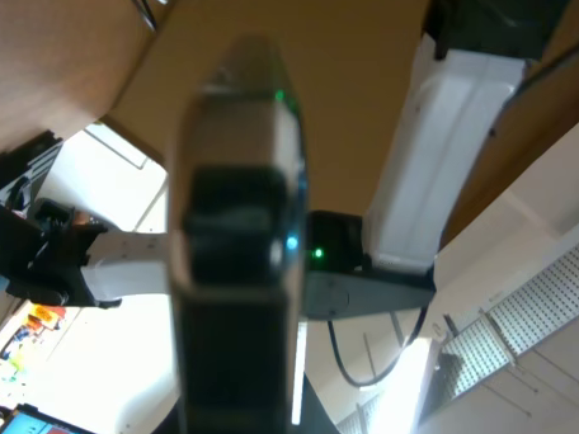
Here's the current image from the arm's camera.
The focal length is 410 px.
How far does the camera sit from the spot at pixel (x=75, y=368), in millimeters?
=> 2650 mm.
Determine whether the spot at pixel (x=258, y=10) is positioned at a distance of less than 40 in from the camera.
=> Yes.
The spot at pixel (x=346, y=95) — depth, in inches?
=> 32.7 in.
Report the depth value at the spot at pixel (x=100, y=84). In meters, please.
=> 0.643 m.
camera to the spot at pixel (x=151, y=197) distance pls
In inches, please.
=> 93.6 in.
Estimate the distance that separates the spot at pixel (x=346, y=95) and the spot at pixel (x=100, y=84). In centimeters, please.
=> 45.8 cm.
